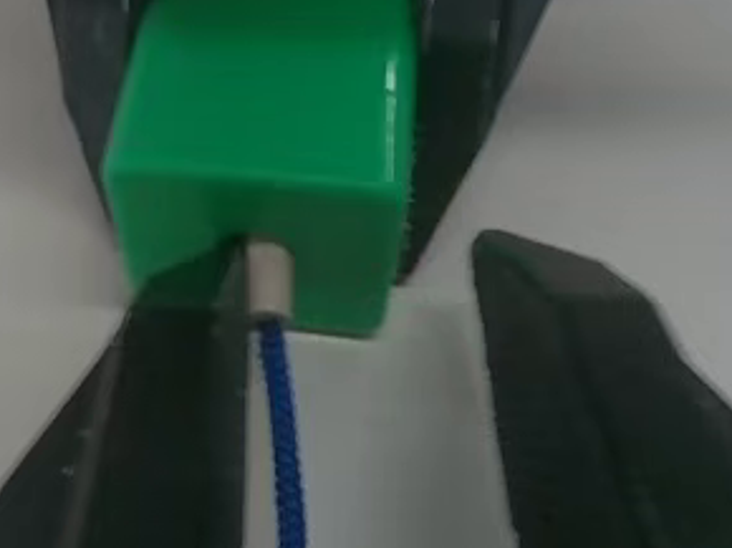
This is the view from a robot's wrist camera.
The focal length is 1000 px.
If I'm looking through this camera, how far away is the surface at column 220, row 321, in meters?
0.077 m
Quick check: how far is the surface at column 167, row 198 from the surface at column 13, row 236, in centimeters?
3.3 cm
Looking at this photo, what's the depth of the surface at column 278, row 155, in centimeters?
9.5 cm
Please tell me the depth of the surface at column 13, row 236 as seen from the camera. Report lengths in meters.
0.119 m
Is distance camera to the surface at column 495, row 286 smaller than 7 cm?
No
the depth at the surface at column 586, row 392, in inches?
2.8 in
